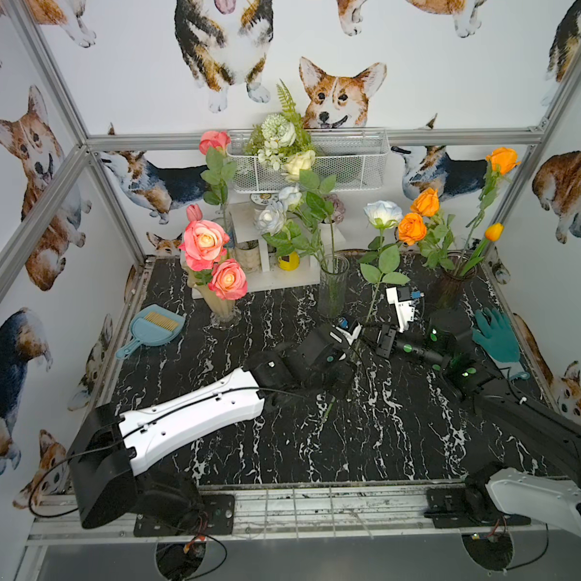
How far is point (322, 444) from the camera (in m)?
0.84
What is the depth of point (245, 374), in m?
0.52
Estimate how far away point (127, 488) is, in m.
0.41
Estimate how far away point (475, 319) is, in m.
1.06
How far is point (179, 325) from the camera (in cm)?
105.9
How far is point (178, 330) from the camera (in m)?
1.05
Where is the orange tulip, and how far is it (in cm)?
(494, 231), 85.7 cm
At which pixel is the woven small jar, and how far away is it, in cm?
(248, 253), 113.6 cm
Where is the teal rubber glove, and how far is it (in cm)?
(494, 324), 103.7 cm
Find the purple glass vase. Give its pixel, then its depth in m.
(451, 280), 0.918 m
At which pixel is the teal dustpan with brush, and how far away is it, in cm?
(153, 325), 104.6 cm
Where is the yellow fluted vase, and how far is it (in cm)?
(224, 316), 104.0 cm
